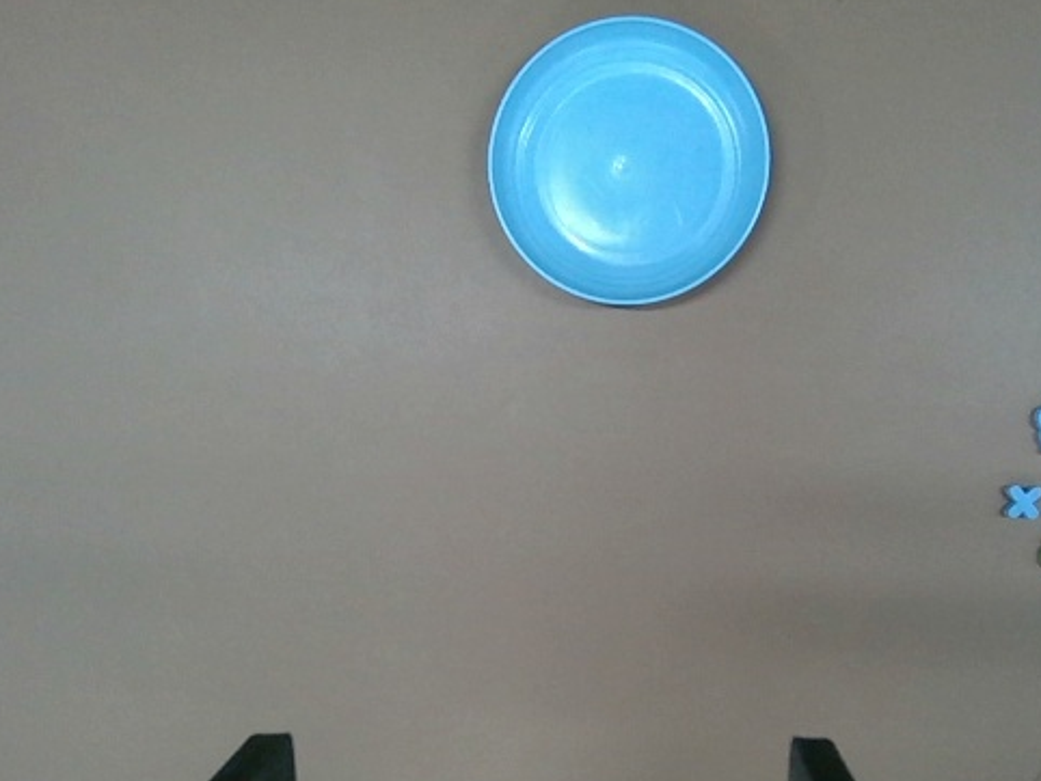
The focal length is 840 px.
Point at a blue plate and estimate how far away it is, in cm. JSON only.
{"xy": [627, 162], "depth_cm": 61.1}
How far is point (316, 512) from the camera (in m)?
0.659
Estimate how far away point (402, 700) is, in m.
0.672
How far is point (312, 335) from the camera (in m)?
0.644
